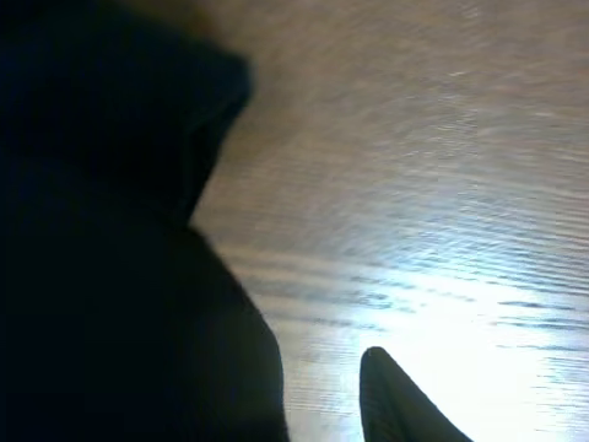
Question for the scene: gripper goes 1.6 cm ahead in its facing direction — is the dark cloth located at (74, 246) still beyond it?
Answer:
Yes
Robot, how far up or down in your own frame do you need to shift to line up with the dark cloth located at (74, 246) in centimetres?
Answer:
Up by 1.7 cm
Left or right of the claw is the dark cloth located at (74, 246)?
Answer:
Left
